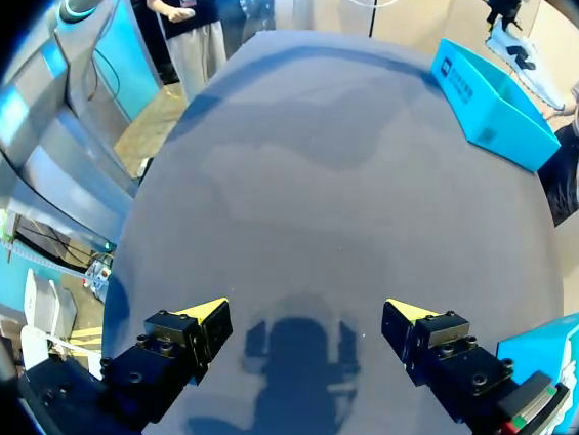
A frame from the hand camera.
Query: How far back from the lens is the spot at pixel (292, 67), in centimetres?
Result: 46.4 cm
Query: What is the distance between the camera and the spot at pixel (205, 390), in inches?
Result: 7.6 in
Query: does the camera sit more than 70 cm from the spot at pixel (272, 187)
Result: no
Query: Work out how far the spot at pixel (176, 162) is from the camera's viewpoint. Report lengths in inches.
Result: 13.6 in
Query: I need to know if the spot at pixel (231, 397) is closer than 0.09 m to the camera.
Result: no
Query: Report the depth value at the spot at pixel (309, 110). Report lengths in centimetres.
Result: 37.6 cm
